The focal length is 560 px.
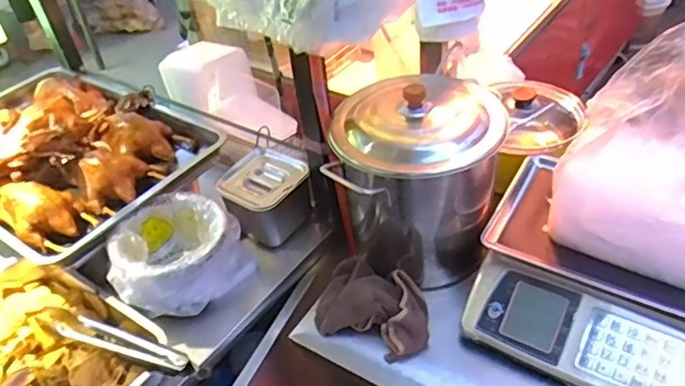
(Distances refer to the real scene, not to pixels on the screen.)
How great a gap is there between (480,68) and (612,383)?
2.179 ft

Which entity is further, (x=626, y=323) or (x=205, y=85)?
(x=205, y=85)

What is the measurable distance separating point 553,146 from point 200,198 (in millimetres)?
651

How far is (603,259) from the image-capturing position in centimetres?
80.6

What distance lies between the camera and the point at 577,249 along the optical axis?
82.2 centimetres

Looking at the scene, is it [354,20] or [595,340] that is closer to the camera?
[354,20]

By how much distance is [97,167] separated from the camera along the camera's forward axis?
3.215ft

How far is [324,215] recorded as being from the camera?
1059 mm

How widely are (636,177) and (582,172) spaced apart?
0.211 feet

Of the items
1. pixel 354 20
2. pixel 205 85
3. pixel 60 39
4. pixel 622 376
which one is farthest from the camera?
pixel 60 39

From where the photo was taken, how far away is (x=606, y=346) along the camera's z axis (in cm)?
77.2

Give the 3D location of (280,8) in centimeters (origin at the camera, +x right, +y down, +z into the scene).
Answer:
(-7.3, -21.6, 66.1)

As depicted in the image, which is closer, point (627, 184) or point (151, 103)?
point (627, 184)

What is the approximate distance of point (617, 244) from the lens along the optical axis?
751 mm

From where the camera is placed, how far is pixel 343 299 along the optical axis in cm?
86.5

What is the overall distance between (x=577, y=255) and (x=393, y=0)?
0.46 metres

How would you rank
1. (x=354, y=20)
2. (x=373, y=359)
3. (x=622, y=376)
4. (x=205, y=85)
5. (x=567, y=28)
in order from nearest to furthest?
(x=354, y=20) < (x=622, y=376) < (x=373, y=359) < (x=205, y=85) < (x=567, y=28)

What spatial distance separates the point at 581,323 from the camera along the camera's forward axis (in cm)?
79.1

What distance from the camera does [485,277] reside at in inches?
33.63

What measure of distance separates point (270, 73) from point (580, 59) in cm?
130.8

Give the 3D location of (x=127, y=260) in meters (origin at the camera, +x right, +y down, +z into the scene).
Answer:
(-0.326, 0.103, 0.857)

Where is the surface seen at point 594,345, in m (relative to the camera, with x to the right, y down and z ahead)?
(0.348, 0.211, 0.779)

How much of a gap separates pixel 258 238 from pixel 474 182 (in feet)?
1.33
